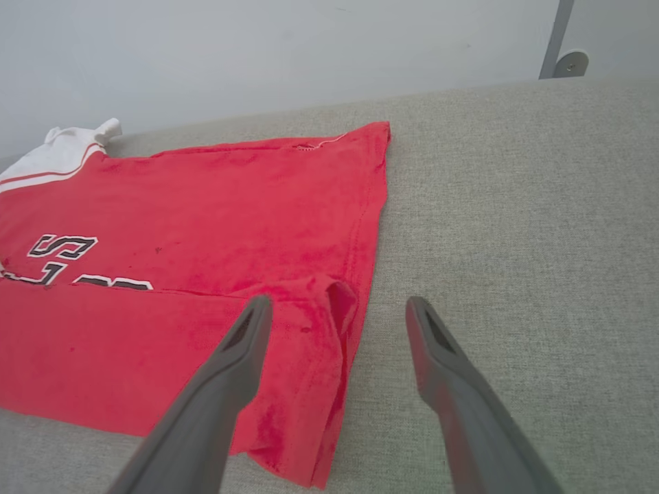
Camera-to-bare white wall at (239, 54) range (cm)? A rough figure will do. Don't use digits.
Forty-eight centimetres
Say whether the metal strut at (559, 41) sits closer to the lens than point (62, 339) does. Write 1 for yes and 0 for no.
0
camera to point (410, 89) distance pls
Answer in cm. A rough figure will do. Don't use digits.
Forty-nine centimetres
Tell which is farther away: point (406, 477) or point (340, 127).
Point (340, 127)
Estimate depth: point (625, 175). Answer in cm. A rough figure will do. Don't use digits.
Twenty-two centimetres
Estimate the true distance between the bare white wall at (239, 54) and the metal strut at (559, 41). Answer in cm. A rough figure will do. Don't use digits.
Forty-two centimetres
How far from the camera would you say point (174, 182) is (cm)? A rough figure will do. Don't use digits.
Thirty centimetres
